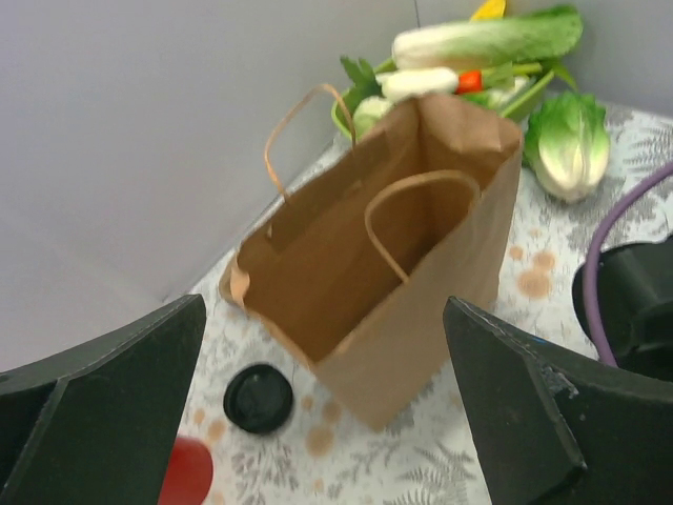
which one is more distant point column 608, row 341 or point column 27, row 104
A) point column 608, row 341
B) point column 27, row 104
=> B
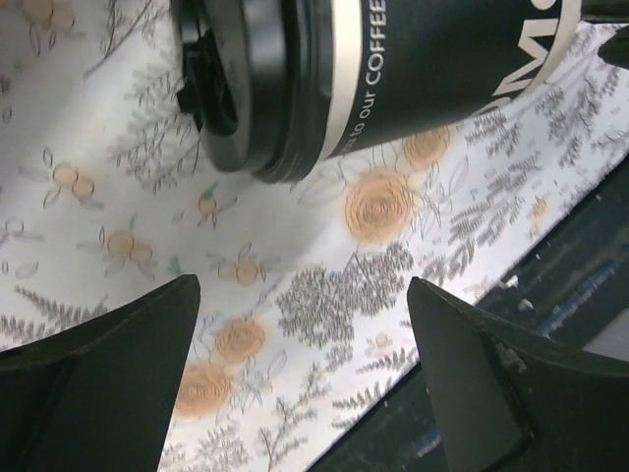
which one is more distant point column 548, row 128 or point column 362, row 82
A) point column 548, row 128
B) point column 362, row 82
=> A
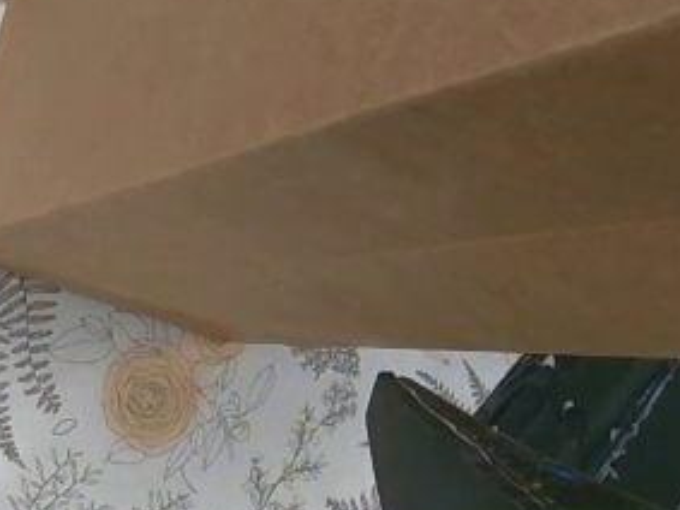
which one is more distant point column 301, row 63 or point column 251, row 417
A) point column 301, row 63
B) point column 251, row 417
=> B
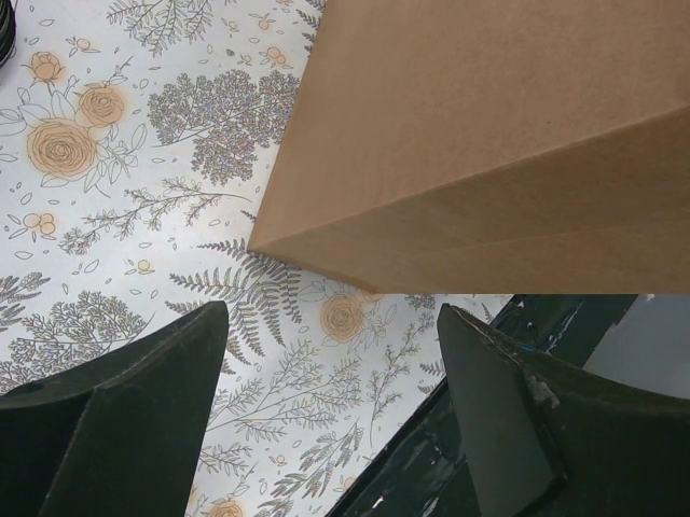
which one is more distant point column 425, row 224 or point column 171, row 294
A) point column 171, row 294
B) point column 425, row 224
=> A
